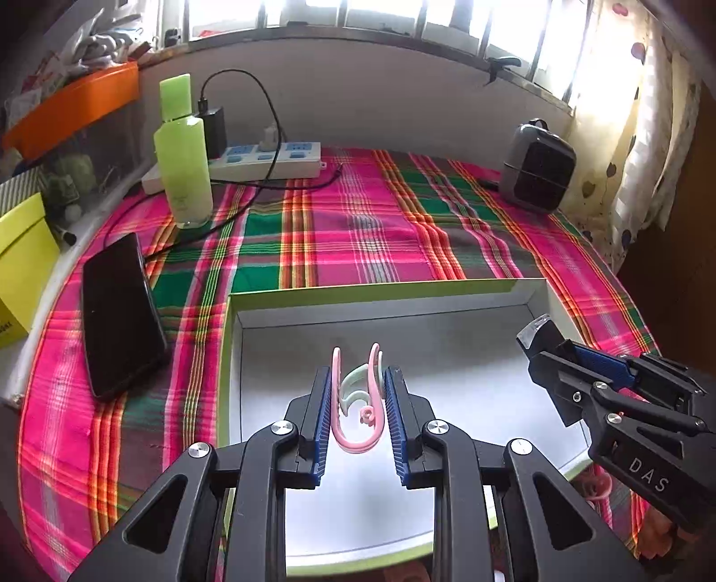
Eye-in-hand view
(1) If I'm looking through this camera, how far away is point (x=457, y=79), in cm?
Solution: 37.2 centimetres
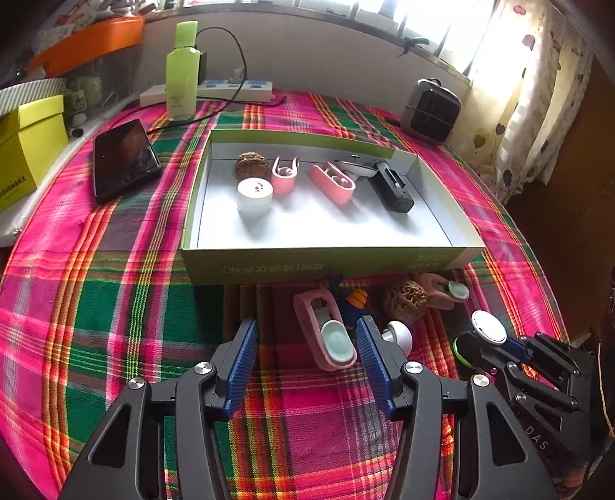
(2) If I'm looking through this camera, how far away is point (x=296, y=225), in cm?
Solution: 18.3 centimetres
